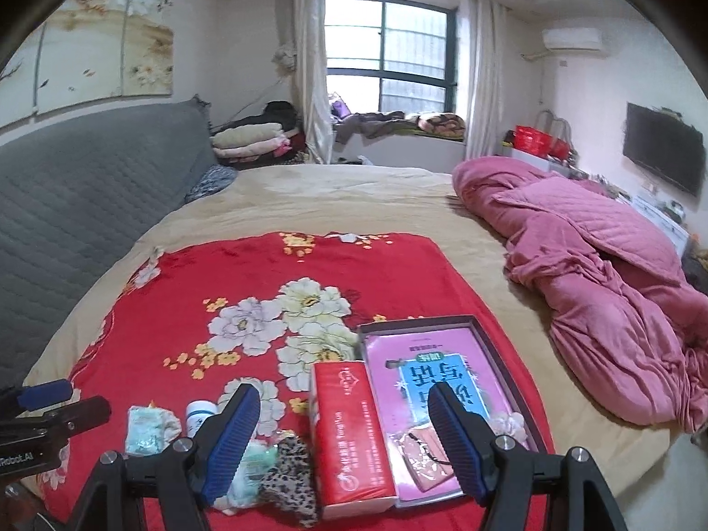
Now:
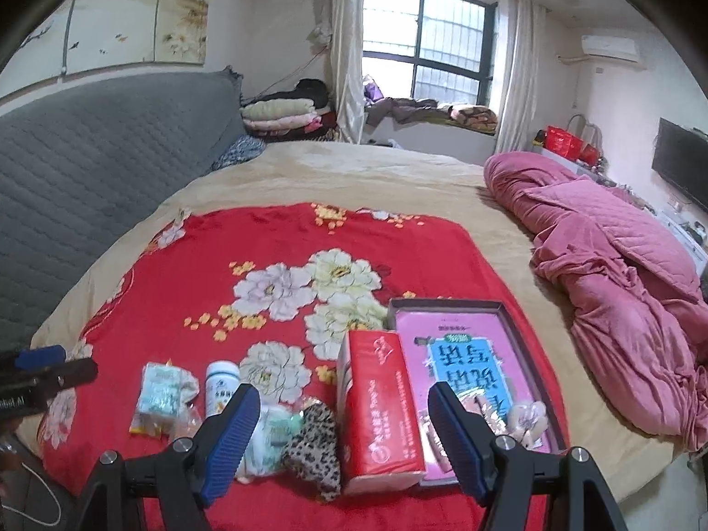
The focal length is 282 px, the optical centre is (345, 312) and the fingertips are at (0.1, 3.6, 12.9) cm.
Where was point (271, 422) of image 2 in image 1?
[247, 458]
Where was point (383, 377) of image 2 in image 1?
[350, 408]
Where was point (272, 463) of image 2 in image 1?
[251, 495]
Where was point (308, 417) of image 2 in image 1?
[281, 450]
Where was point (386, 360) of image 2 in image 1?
[352, 390]
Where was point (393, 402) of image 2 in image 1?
[360, 431]
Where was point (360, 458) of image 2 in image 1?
[330, 488]
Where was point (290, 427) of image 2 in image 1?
[266, 460]
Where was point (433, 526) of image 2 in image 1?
out of view
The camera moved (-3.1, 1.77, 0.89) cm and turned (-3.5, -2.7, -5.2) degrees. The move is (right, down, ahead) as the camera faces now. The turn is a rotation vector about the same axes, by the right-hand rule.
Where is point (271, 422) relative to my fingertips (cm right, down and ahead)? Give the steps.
Match in image 1: (247, 458)
Lens distortion: too large to triangulate
Depth ≈ 26.6 cm
Right of the camera ≈ -7.7 cm
Down from the camera ≈ 11.3 cm
From the fingertips = (right, down, depth) - fingertips = (-7.7, 11.3, 26.6) - (0.1, 3.6, 12.9) = (-7.8, 7.7, 13.7) cm
Between the fingers? no
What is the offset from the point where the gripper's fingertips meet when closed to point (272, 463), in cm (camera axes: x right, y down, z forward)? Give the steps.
Match in image 1: (251, 495)
Lens distortion: too large to triangulate
Depth ≈ 25.0 cm
Right of the camera ≈ -7.5 cm
Down from the camera ≈ 15.4 cm
From the fingertips = (right, down, depth) - fingertips = (-7.5, 15.4, 25.0) - (0.1, 3.6, 12.9) = (-7.6, 11.8, 12.1) cm
Between the fingers? no
